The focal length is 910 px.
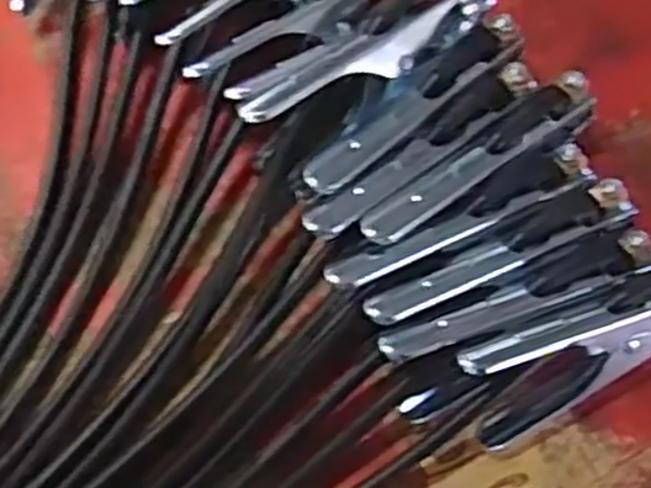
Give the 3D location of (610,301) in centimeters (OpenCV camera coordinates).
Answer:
(12.7, 2.5, 39.6)

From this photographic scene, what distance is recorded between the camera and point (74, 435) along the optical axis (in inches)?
17.49

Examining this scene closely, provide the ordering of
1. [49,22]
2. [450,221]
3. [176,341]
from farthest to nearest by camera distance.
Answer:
[49,22]
[176,341]
[450,221]

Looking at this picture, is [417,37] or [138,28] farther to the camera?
[138,28]

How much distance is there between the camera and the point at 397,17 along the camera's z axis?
430mm

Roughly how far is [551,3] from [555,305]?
0.628 ft

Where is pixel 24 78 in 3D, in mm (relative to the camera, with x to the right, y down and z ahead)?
(-159, -88, 505)

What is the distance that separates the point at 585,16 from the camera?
488mm

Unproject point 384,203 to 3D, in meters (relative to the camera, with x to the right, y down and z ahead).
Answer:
(0.026, -0.018, 0.404)

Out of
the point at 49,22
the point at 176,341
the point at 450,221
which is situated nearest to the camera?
the point at 450,221

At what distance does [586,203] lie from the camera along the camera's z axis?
41.2cm

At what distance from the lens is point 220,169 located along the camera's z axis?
1.527 ft

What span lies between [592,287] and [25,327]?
0.271m

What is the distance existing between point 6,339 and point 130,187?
0.094 metres

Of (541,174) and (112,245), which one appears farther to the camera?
(112,245)

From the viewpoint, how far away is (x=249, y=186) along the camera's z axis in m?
0.464

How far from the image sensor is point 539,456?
41.8 cm

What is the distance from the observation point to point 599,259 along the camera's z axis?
0.401m

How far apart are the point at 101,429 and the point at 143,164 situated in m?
0.131

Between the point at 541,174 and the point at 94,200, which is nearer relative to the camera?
the point at 541,174

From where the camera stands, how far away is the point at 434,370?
42.6cm

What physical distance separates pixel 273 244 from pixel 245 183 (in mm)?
37

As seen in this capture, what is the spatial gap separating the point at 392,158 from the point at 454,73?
0.175 ft
